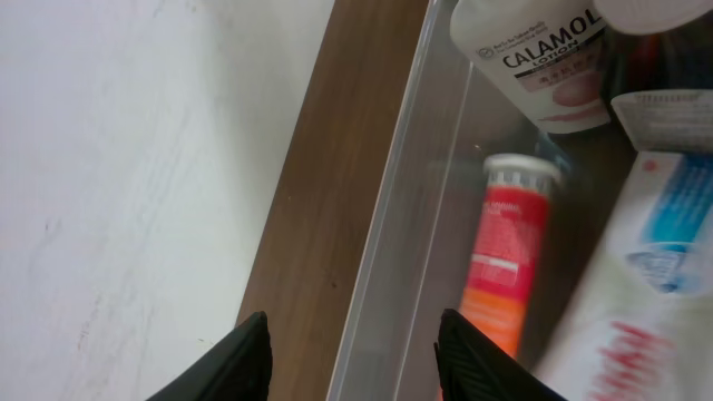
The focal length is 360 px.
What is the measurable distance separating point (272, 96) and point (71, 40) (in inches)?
7.69

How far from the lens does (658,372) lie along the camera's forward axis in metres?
0.120

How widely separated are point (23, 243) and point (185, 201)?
13.5cm

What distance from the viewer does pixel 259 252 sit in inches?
17.38

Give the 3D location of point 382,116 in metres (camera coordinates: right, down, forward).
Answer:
(0.023, -0.079, 0.334)

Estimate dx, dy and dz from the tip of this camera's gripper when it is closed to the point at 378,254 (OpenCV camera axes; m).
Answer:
(0.009, -0.012, 0.054)

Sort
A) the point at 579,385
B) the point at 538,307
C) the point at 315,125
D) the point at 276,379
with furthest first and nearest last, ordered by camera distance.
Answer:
the point at 315,125, the point at 276,379, the point at 538,307, the point at 579,385

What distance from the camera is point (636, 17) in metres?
0.090

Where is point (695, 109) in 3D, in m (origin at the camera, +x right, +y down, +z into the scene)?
(0.109, -0.030, 0.115)

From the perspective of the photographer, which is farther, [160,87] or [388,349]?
[160,87]

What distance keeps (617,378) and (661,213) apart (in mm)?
63

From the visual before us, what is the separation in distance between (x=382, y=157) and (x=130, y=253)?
268 mm

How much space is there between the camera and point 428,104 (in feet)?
0.533

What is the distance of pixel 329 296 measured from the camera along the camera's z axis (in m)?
0.318

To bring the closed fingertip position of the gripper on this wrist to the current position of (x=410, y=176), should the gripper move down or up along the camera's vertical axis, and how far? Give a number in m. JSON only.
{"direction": "up", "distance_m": 0.045}

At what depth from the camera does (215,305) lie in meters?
0.411

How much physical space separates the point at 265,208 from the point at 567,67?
1.197 ft

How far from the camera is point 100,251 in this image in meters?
0.345

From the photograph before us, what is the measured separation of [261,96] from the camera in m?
0.434

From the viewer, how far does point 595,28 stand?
0.126m

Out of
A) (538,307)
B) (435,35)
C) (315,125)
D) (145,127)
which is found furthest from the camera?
(315,125)

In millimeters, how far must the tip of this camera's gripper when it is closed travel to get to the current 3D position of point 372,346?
61

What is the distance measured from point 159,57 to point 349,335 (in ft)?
1.187

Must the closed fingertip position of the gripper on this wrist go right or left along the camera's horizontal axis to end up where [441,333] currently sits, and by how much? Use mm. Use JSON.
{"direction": "right", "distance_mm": 22}

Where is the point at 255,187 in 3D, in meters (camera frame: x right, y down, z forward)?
(-0.122, -0.017, 0.435)

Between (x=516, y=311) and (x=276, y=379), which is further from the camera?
(x=276, y=379)
